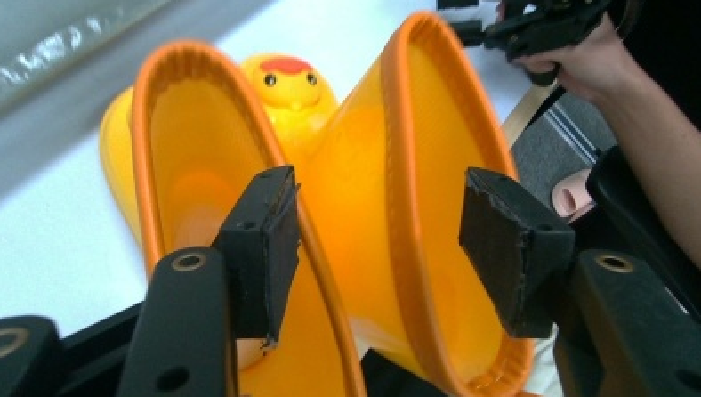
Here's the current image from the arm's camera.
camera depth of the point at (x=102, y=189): 26.0 centimetres
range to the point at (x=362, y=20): 35.8 centimetres
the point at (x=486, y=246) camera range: 9.6 centimetres
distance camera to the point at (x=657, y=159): 38.5 centimetres
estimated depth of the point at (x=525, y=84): 41.6 centimetres
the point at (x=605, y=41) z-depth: 34.0 centimetres
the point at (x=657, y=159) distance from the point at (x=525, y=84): 15.1 centimetres
